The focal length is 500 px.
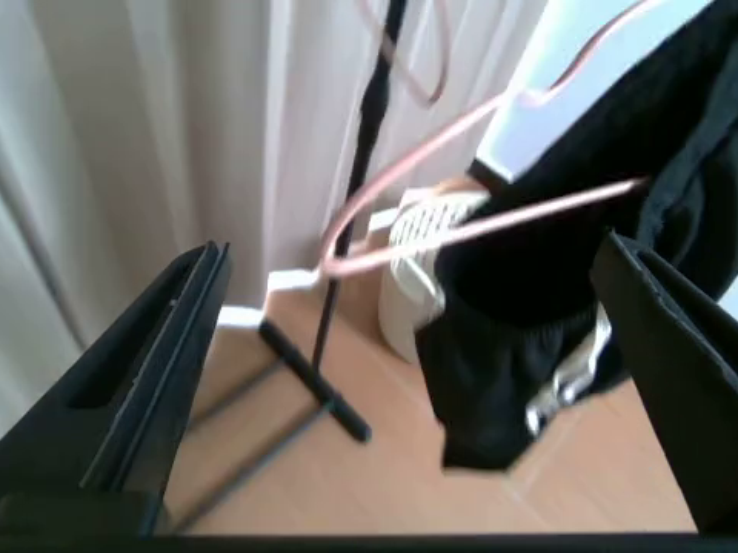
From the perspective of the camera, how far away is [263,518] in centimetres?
104.8

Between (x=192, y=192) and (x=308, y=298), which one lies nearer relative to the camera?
(x=192, y=192)

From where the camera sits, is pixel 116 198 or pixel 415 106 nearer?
pixel 116 198

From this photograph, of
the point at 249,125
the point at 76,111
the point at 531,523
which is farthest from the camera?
the point at 531,523

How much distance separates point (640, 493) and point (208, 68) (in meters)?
1.353

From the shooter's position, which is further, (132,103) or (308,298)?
(308,298)

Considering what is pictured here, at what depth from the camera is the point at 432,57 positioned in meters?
1.106

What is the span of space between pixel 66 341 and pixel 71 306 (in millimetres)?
86

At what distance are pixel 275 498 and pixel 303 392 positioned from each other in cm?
25.4

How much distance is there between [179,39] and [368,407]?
90.4 centimetres

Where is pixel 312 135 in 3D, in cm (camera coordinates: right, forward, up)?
(-11.1, 100.0, 28.0)

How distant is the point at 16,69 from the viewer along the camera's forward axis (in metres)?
0.544

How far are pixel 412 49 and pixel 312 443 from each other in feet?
2.931

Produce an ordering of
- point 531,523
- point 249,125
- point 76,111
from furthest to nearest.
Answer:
1. point 531,523
2. point 249,125
3. point 76,111

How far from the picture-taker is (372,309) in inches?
56.20

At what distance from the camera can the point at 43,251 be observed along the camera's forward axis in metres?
0.729

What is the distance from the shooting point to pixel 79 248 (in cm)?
77.7

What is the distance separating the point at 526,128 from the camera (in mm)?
1603

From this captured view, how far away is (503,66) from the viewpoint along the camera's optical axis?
1450 millimetres

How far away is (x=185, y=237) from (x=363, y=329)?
593 mm

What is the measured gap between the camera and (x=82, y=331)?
893 mm

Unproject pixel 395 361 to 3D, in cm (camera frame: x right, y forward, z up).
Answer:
(7.2, 134.0, -22.9)

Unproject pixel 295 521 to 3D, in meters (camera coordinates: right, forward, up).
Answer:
(-0.154, 1.056, -0.520)
